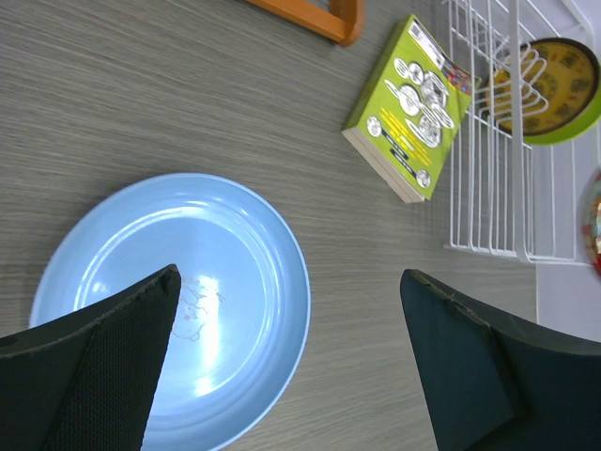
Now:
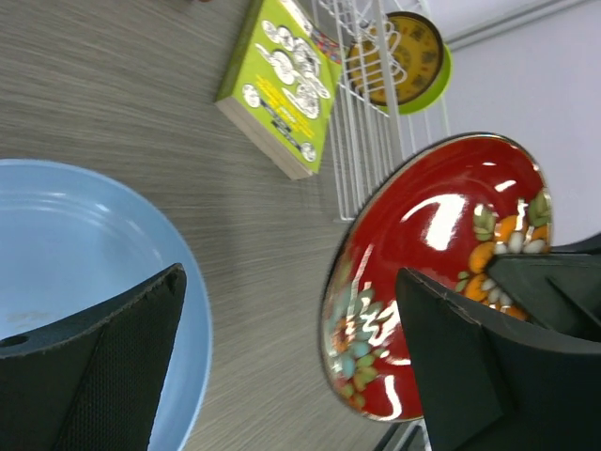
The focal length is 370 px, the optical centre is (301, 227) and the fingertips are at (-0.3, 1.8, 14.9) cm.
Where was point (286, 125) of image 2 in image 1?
[404, 153]
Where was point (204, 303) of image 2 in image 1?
[307, 299]
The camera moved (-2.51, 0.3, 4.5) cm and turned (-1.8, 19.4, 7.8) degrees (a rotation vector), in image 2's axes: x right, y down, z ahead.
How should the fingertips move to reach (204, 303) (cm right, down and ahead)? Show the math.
Same point in image 1: (307, 299)
Lens distortion: small
Without the rotation = (307, 299) rotated by (1.8, -19.4, -7.8) degrees = (188, 297)
Parallax in x = 188 - 204 = -16 px
Pixels from centre = 188 - 301 = -113 px
Depth = (focal length × move right - pixels from centre × move ahead) / parallax = (370 × (-2.51) - (-113) × 4.5) / (-16) = (-928.7 - (-508.5)) / (-16) = -420.2 / (-16) = 26.3 cm
Right of the camera = (x - centre x) × depth / focal length = (204 - 301) × 26.3 / 370 = -6.9 cm
Down from the camera = (y - centre y) × depth / focal length = (303 - 227) × 26.3 / 370 = 5.4 cm
Offset = (right, down, depth) - fingertips = (-6.9, 5.4, 26.3) - (-0.3, 1.8, 14.9) = (-6.6, 3.6, 11.4) cm
Between the fingers? no
